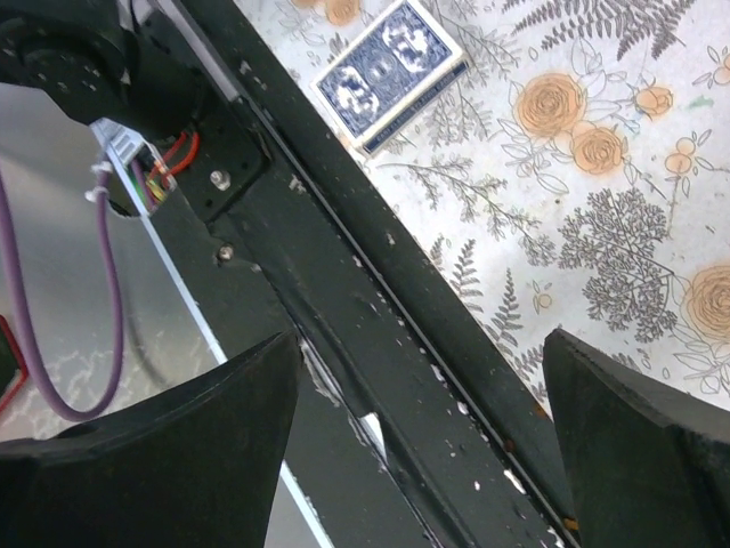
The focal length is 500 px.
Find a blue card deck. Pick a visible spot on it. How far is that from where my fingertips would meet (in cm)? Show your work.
Where the fingertips would meet: at (420, 340), depth ≈ 14.9 cm
Blue card deck: at (403, 62), depth ≈ 30.9 cm
Ahead = object depth − fingertip depth = 30.9 − 14.9 = 16.0 cm
Right of the fingertips ≈ -1.2 cm
Down from the fingertips ≈ -15.5 cm
Total distance = √(ahead² + right² + down²) = √(16.0² + (-1.2)² + (-15.5)²) = 22.3 cm
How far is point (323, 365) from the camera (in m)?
0.320
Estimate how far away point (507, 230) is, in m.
0.291
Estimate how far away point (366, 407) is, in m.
0.306
